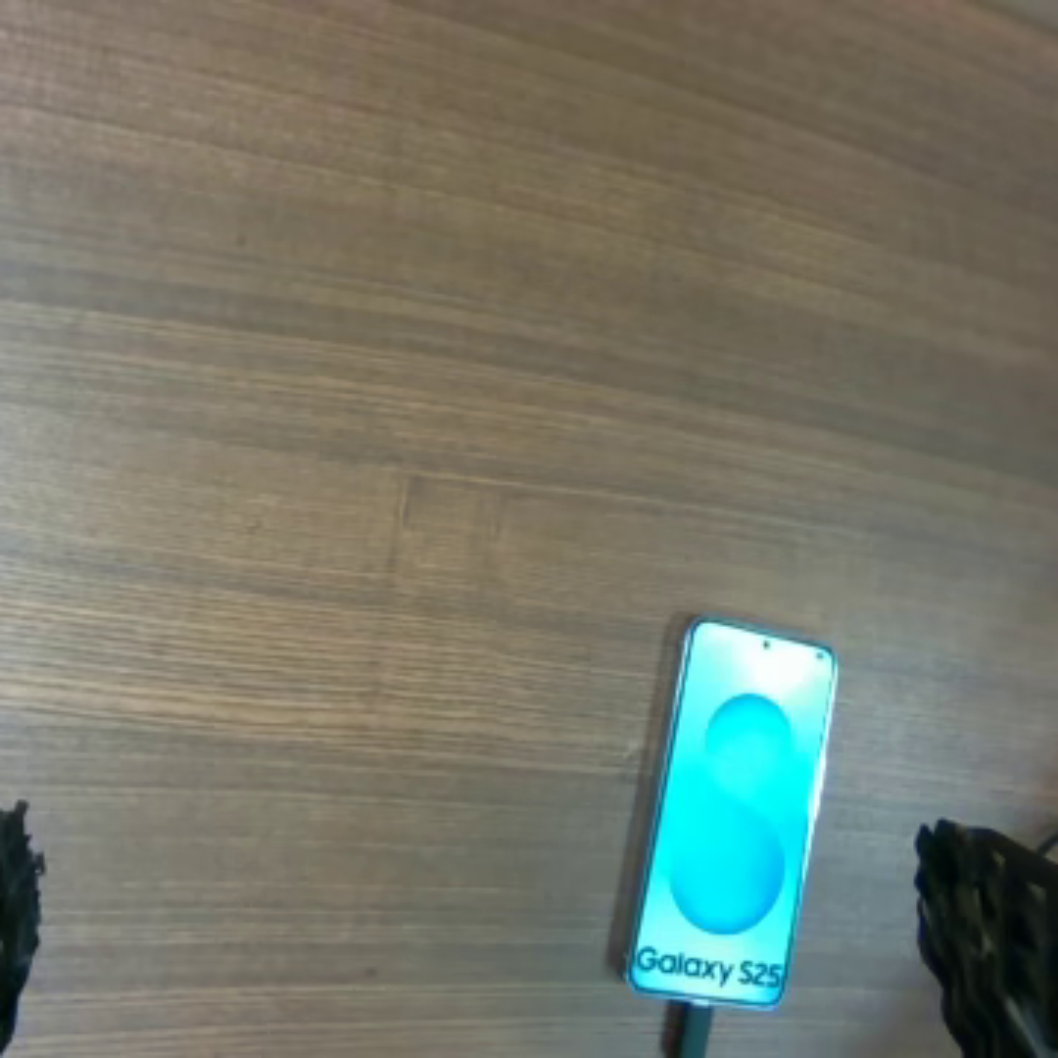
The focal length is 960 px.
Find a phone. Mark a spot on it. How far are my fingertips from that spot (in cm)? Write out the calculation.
Where the fingertips would meet: pixel (488, 869), depth ≈ 9.5 cm
Phone: pixel (753, 689), depth ≈ 38.9 cm
Ahead = object depth − fingertip depth = 38.9 − 9.5 = 29.4 cm
Right of the fingertips ≈ 10.6 cm
Down from the fingertips ≈ 3.0 cm
Straight-line distance = √(ahead² + right² + down²) = √(29.4² + 10.6² + 3.0²) = 31.4 cm
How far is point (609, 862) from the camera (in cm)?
37.2
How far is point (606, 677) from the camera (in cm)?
37.9
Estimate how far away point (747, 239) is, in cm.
41.9
